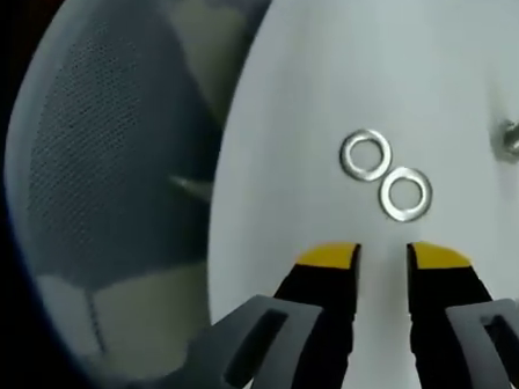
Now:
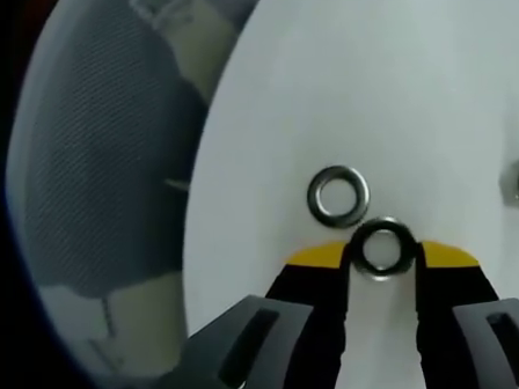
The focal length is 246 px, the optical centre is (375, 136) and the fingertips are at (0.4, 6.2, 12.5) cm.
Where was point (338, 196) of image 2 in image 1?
[365, 154]
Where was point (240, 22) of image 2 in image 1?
[254, 19]
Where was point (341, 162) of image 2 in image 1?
[365, 128]
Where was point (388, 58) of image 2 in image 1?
[392, 49]
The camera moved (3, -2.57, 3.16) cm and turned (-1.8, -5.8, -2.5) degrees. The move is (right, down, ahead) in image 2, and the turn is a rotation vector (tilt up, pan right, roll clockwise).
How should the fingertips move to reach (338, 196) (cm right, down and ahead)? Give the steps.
Match in image 1: (365, 154)
Lens distortion: small
Corrected for the turn = (365, 154) rotated by (1.8, 5.8, 2.5) degrees = (389, 146)
Parallax in x = 389 − 338 = 51 px
Pixels from centre = 389 − 375 = 14 px
Depth = (focal length × move right − pixels from centre × move ahead) ÷ parallax = (246 × 3 − 14 × 3.16) ÷ 51 = (738 − 44.24) ÷ 51 = 693.76 ÷ 51 = 13.6 cm
Right of the camera ≈ -2.1 cm
Down from the camera ≈ 3.5 cm
Offset = (right, down, depth) − fingertips = (-2.1, 3.5, 13.6) − (0.4, 6.2, 12.5) = (-2.5, -2.7, 1.1) cm
Between the fingers? no
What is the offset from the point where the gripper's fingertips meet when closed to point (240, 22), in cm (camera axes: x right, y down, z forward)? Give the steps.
Match in image 1: (254, 19)
Lens distortion: too large to triangulate
Estimated depth ≈ 19.5 cm
Right of the camera ≈ -13.2 cm
Down from the camera ≈ -11.1 cm
Offset = (right, down, depth) − fingertips = (-13.2, -11.1, 19.5) − (0.4, 6.2, 12.5) = (-13.6, -17.3, 7.0) cm
Between the fingers? no
